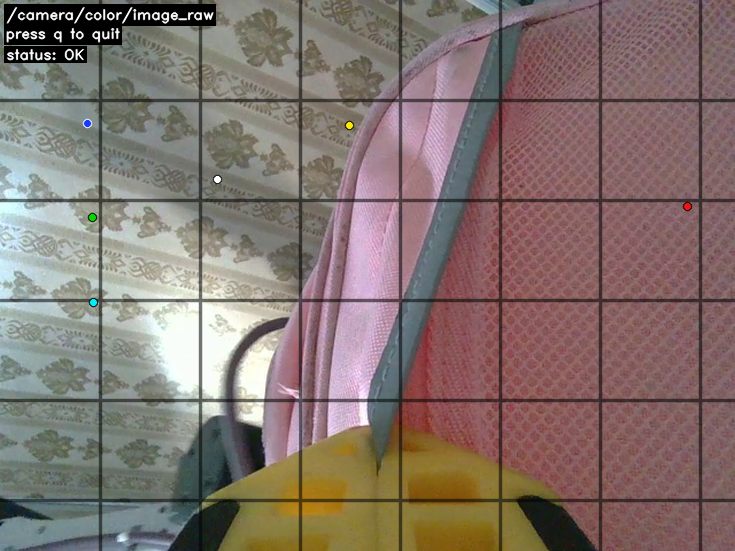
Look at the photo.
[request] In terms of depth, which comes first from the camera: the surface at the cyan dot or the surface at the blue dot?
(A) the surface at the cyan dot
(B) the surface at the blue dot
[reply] (B)
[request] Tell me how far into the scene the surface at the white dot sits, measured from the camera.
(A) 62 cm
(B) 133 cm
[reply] (A)
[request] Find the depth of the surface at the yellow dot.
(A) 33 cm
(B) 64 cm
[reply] (B)
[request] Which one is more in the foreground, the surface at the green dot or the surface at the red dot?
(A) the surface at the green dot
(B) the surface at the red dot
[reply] (B)
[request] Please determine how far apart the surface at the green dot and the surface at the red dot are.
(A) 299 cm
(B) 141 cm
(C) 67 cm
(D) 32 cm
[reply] (C)
